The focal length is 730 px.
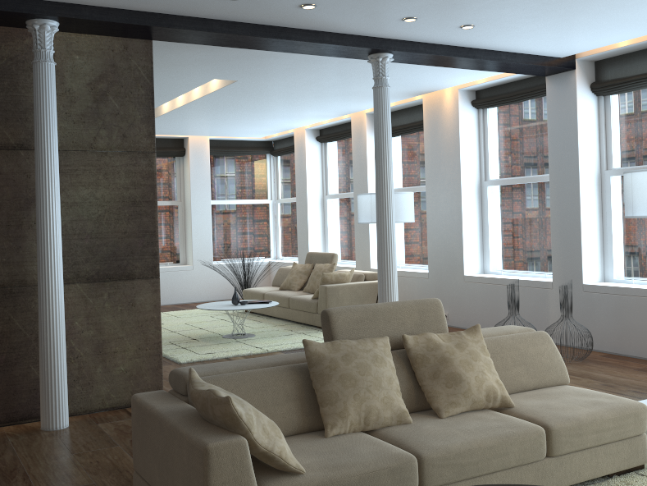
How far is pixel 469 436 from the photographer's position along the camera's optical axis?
3490mm

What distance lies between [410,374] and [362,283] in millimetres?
5576

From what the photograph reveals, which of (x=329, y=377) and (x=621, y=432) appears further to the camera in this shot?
(x=621, y=432)

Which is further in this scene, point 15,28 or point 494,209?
point 494,209

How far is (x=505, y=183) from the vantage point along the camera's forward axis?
353 inches

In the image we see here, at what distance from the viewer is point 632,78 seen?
23.8 ft

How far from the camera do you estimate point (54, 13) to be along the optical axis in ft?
16.1

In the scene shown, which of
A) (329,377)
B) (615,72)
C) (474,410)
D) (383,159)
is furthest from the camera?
(615,72)

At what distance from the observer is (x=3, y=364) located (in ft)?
17.0

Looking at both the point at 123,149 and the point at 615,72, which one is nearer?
the point at 123,149

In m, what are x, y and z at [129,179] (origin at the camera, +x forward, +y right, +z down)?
(5.64, -1.53, -0.50)

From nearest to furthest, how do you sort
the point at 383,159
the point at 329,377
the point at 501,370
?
the point at 329,377 → the point at 501,370 → the point at 383,159

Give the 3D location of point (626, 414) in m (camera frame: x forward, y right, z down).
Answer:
(3.95, 1.60, 0.90)

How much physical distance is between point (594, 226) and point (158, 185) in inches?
313

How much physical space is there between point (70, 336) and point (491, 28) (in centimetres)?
424

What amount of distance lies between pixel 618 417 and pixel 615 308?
3694 millimetres

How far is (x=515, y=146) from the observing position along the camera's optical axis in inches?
349

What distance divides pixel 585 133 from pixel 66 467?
5970 mm

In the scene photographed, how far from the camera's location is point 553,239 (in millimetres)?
7968

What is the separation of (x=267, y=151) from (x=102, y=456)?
10.0m

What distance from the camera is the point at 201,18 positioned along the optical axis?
5.48 metres

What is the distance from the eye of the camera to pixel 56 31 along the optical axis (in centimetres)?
512

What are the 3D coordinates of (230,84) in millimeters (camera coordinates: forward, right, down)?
(8167, -1052, -1803)
